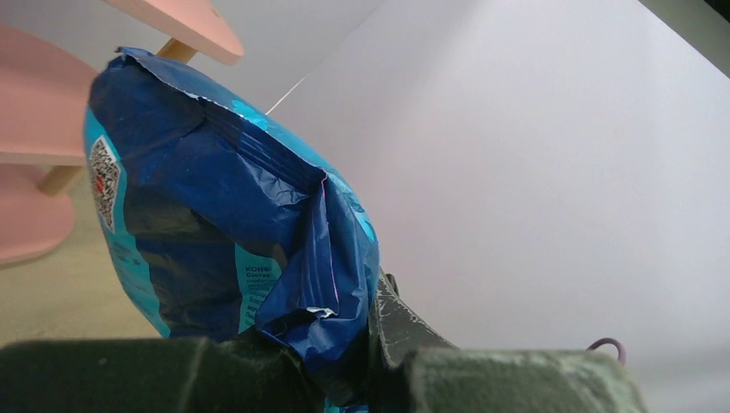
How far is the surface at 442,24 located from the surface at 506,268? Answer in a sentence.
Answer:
The direct distance between the surface at 442,24 and the surface at 506,268 works out to 20.1 inches.
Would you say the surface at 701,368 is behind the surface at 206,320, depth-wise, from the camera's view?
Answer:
Yes
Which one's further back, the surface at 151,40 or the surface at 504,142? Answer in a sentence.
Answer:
Of the pair the surface at 151,40 and the surface at 504,142, the one farther out is the surface at 504,142.
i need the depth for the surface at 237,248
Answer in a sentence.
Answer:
The z-distance from the camera to the surface at 237,248 is 4.1 inches.
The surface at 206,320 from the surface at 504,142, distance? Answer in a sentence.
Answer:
From the surface at 206,320 to the surface at 504,142 it is 27.2 inches.
